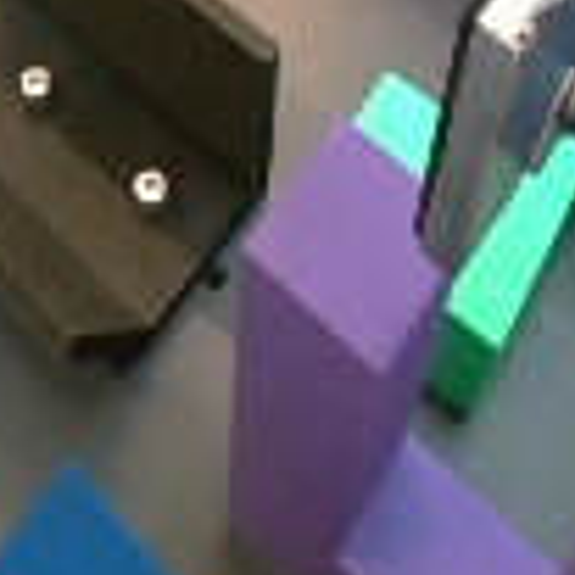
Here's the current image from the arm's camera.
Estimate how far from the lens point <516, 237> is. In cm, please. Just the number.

24.3

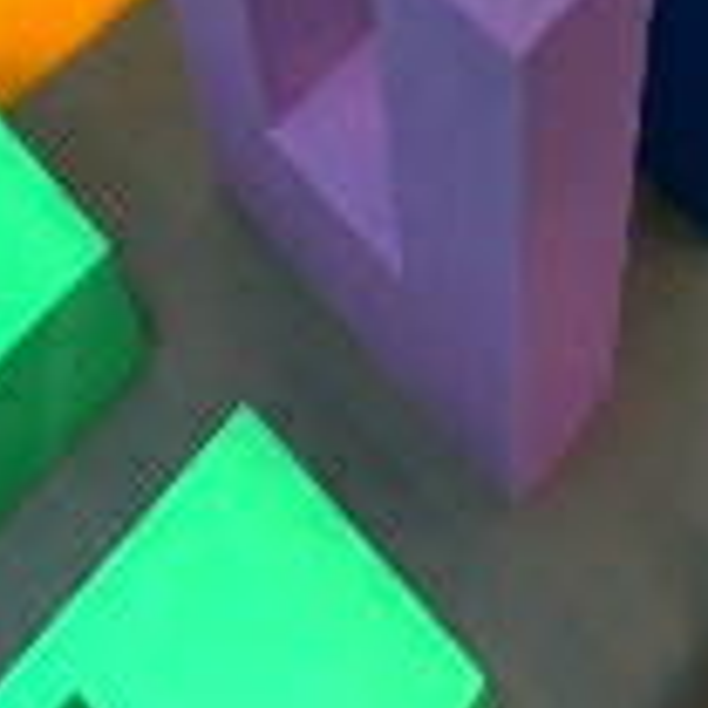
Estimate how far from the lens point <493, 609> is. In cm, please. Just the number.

21.0

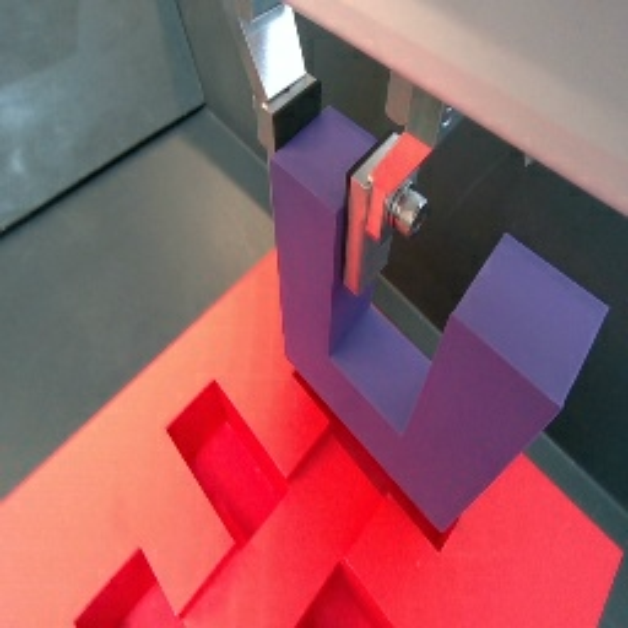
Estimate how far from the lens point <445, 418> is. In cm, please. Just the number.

13.1

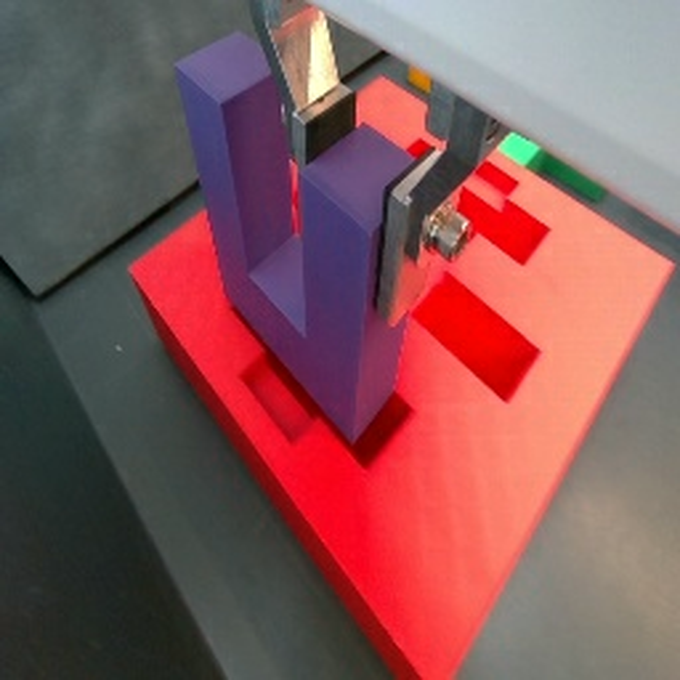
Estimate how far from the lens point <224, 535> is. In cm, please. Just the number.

22.8

